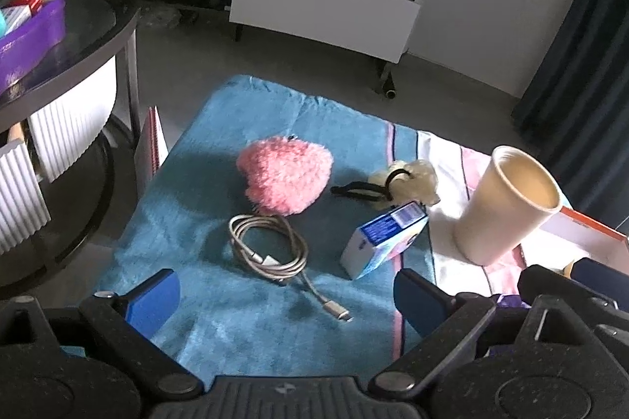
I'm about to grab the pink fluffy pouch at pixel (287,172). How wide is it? 8 centimetres
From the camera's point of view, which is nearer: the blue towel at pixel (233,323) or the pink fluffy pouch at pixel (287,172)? the blue towel
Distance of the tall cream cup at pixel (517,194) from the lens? 27 centimetres
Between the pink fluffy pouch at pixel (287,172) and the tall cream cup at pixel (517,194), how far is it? 20 centimetres
